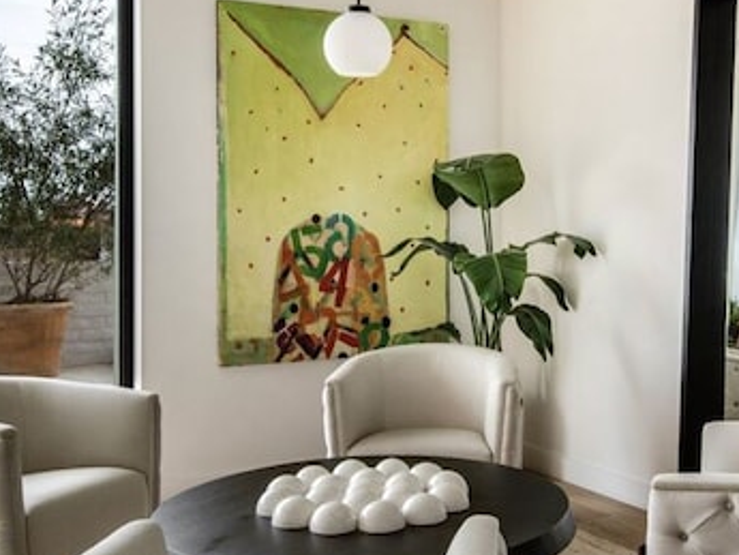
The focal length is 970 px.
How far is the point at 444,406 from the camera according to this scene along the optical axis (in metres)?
3.94

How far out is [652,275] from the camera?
4154 millimetres

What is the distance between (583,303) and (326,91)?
1648 mm

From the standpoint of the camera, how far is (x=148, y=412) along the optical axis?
3.45 meters

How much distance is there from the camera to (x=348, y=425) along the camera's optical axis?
3714 mm

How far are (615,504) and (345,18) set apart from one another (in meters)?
2.52

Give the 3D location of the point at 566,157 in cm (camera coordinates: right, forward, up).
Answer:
(98, 472, 60)

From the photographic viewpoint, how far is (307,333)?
4.86 metres

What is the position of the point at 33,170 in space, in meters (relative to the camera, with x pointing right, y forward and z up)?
(-1.46, 4.40, 0.47)

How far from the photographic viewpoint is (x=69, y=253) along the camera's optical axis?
14.8 ft

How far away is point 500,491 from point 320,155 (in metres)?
2.52

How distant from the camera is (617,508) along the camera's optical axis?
4.24 m

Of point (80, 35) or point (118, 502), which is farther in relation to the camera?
point (80, 35)

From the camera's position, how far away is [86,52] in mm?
4533

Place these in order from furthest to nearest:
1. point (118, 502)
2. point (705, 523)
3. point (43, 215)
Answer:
point (43, 215) → point (118, 502) → point (705, 523)

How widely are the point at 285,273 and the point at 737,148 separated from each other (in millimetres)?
2224

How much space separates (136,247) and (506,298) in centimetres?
172

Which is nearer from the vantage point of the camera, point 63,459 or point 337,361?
point 63,459

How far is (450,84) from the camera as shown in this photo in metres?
5.12

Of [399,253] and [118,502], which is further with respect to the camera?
[399,253]

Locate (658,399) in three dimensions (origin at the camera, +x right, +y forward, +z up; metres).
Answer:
(1.27, 4.15, -0.54)

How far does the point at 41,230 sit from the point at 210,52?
111 centimetres

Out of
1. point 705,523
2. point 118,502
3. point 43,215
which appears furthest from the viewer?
point 43,215
